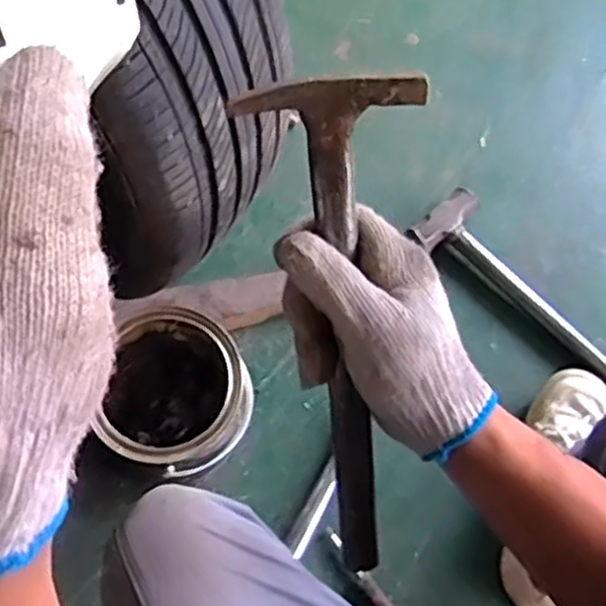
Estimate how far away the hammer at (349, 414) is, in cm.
40.6
